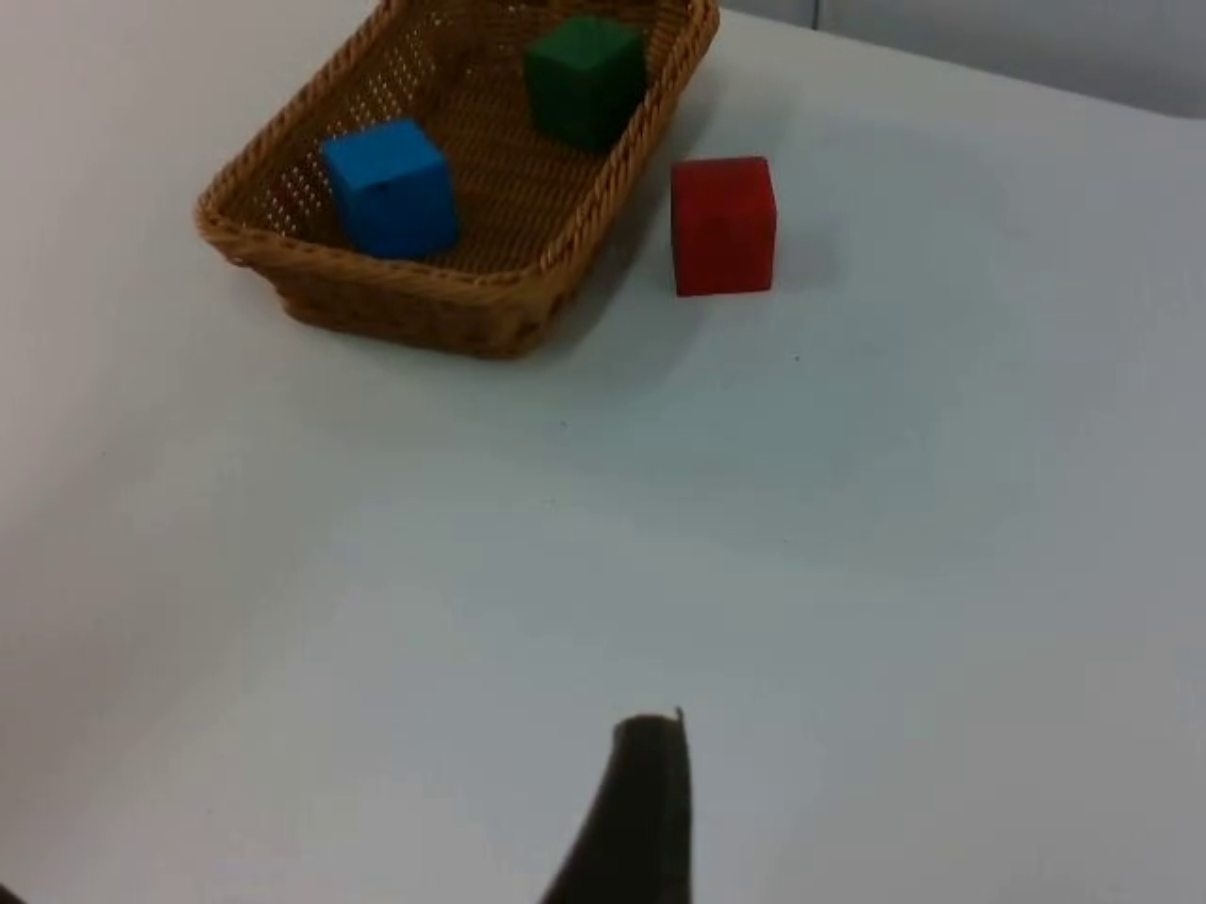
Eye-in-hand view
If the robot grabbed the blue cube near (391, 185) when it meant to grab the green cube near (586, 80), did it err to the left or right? Left.
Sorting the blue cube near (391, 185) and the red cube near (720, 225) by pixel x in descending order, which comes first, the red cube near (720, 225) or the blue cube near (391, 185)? The red cube.
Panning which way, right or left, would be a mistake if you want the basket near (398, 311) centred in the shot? Right.
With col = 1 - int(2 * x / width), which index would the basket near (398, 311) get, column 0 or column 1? Column 1.
